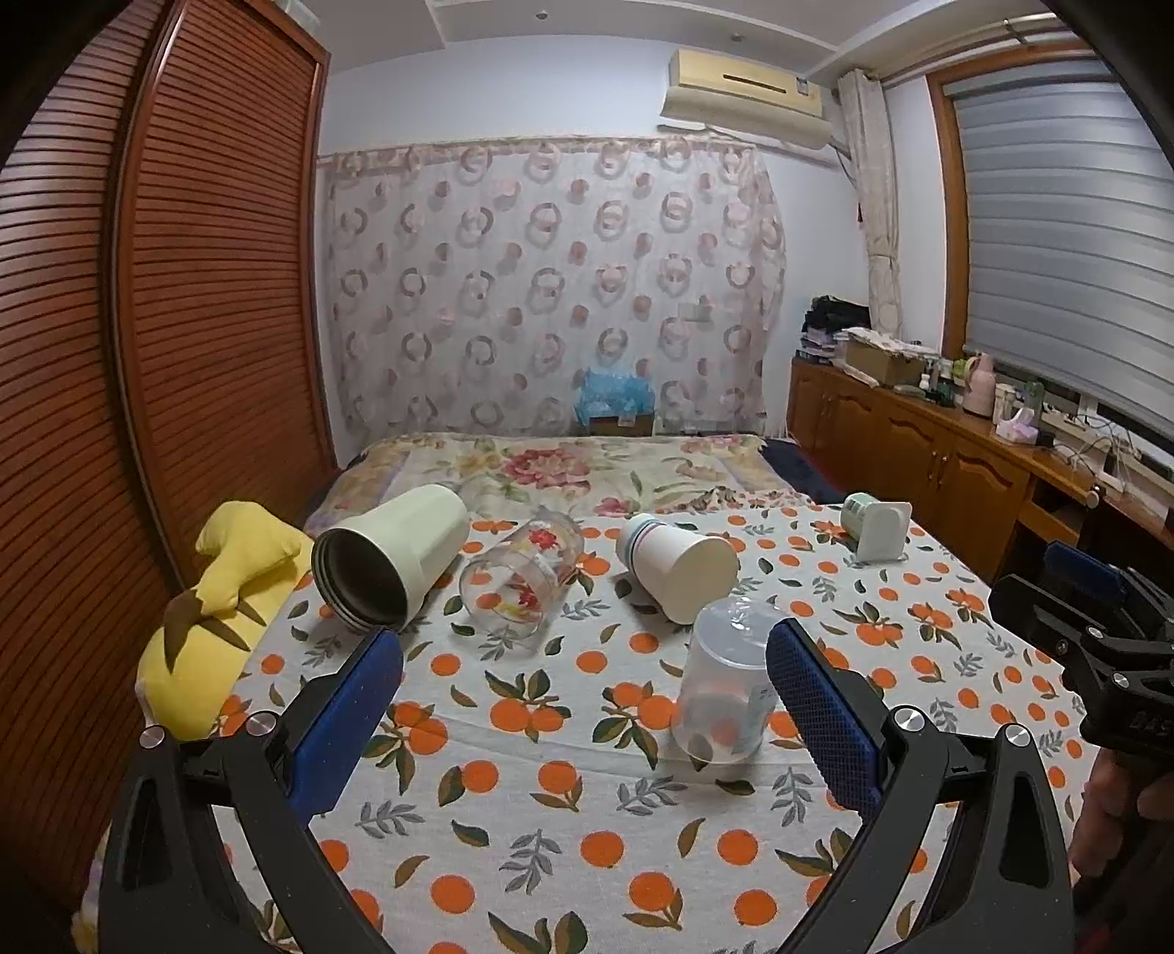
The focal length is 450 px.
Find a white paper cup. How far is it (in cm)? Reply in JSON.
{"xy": [687, 571], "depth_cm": 30.8}
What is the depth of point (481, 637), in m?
0.32
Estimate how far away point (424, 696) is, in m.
0.26
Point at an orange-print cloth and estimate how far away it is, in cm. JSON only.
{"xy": [523, 796], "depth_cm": 20.0}
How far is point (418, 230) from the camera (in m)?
1.79
